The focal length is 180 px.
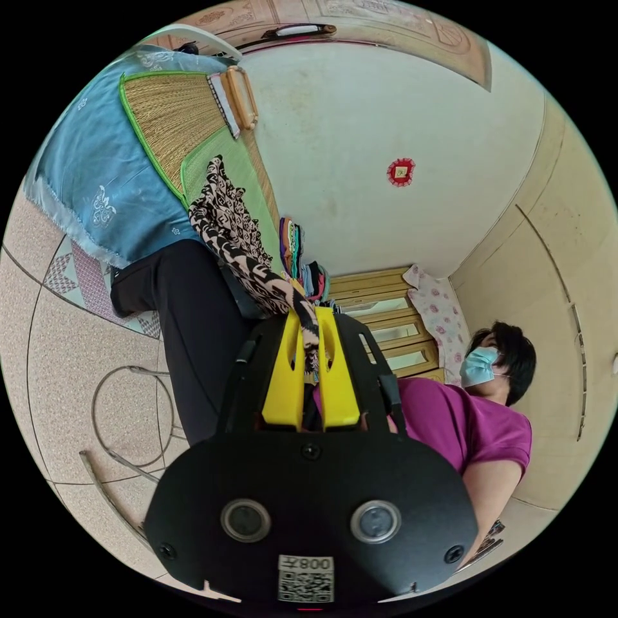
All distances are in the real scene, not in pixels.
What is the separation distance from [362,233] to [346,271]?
0.783 metres

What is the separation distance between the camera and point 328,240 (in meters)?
2.029

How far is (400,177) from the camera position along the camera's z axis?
4.137 ft

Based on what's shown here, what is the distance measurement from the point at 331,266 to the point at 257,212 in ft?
5.456

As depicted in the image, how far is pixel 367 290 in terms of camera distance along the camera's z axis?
252.1 centimetres

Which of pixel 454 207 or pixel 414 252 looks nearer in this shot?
pixel 454 207

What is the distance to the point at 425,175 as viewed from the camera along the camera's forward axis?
1.191m

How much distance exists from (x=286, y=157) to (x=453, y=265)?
3213mm

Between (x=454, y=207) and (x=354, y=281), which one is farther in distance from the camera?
(x=354, y=281)

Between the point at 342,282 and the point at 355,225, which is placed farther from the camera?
the point at 342,282

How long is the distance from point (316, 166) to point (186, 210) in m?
1.307

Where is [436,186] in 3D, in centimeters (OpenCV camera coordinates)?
(125.9, -128.1, 128.3)

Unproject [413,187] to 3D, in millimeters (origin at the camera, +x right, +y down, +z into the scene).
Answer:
(999, -1229, 1340)

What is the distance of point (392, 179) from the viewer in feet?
4.222

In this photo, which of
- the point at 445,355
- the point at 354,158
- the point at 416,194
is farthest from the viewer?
the point at 445,355

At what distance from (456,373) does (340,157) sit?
8.692 feet

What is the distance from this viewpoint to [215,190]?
387mm

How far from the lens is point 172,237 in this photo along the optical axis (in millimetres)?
369

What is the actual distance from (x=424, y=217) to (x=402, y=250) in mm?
613

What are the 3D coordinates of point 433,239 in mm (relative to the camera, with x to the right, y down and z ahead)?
(1678, -1017, 2019)

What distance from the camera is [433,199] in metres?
1.442

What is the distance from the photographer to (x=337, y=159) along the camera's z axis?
44.11 inches

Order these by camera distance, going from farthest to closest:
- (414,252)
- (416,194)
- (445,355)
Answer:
(414,252) > (445,355) > (416,194)
